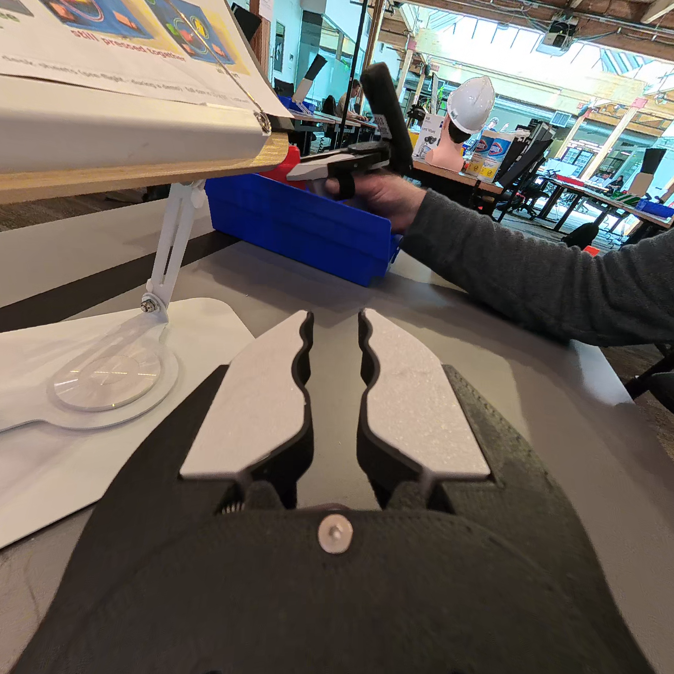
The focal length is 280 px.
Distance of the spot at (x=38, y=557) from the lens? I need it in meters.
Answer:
0.136 m
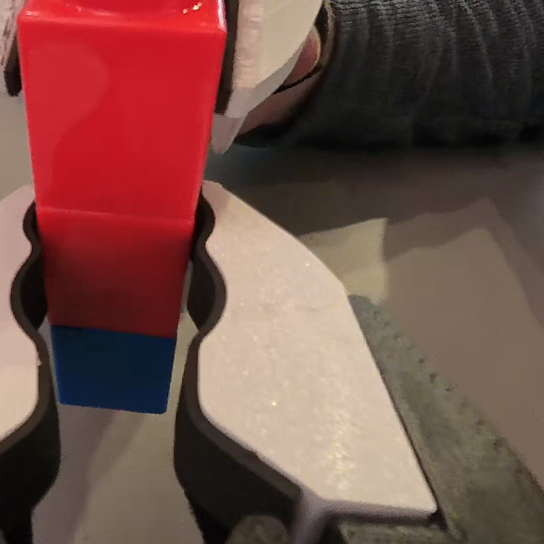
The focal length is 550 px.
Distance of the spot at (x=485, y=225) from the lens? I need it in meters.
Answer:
0.372 m
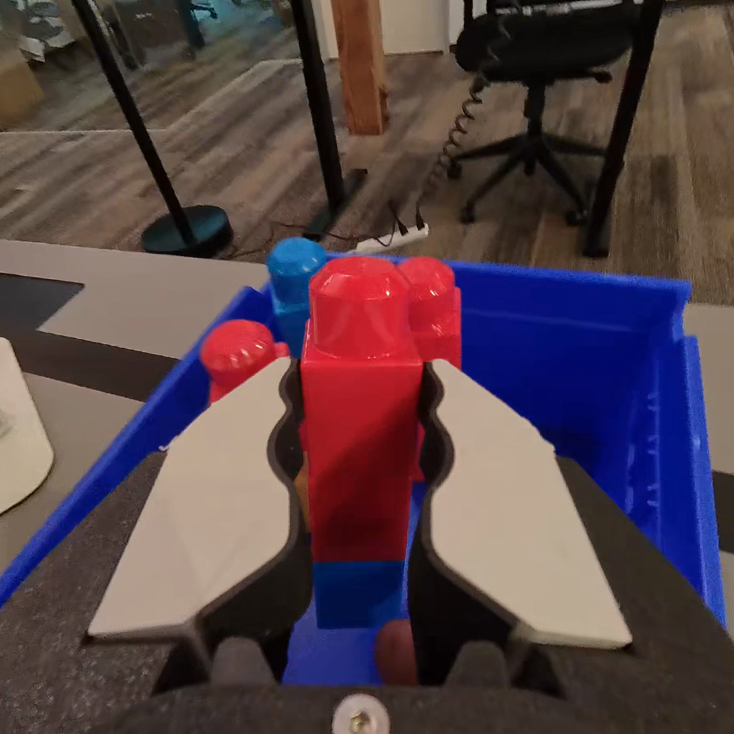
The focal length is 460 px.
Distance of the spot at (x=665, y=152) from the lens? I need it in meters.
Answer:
2.029 m
